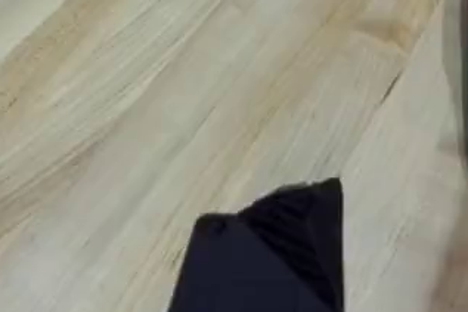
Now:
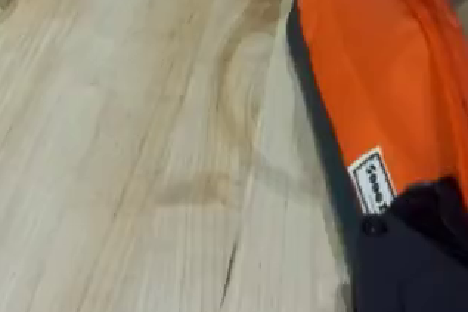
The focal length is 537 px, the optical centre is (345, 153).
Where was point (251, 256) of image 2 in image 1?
[408, 84]
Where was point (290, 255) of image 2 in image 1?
[435, 94]
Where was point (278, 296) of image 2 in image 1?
[419, 115]
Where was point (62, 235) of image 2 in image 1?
[285, 23]
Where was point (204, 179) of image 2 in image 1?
[390, 25]
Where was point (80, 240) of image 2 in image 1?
[296, 30]
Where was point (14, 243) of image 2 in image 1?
[252, 16]
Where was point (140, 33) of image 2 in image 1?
out of view
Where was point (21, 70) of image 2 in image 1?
out of view
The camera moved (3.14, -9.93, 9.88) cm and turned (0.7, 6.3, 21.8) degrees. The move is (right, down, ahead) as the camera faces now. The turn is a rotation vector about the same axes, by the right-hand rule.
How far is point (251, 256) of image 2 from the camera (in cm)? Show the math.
In image 1: (408, 84)
Lens distortion: small
Without the rotation = (408, 84) rotated by (-0.7, -6.3, -21.8) degrees = (321, 83)
Shift in y = 83 - 256 = -173 px
Pixels from centre = 83 - 153 = -70 px
Depth = (focal length * move down - pixels from centre * move ahead) / shift = (537 * (-9.93) - (-70) * 9.88) / (-173) = (-5332.41 - (-691.6)) / (-173) = -4640.81 / (-173) = 26.8 cm
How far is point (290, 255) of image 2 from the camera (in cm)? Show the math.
In image 1: (435, 94)
Lens distortion: small
Without the rotation = (435, 94) rotated by (-0.7, -6.3, -21.8) degrees = (350, 83)
Shift in y = 83 - 255 = -172 px
Pixels from centre = 83 - 153 = -70 px
Depth = (focal length * move down - pixels from centre * move ahead) / shift = (537 * (-9.93) - (-70) * 9.88) / (-172) = (-5332.41 - (-691.6)) / (-172) = -4640.81 / (-172) = 27.0 cm
